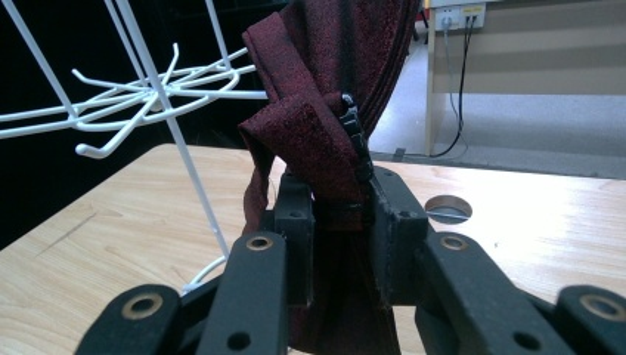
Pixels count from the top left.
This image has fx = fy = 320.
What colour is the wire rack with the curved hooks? White
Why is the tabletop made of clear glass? It isn't glass; it looks like light wood.
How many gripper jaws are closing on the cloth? Two
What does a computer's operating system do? It manages the hardware and lets other programs run on it.
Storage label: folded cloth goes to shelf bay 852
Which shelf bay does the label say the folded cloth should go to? Shelf bay 852
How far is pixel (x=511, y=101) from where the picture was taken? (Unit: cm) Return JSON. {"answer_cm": 188.5}
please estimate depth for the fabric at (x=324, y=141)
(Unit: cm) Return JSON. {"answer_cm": 8.2}
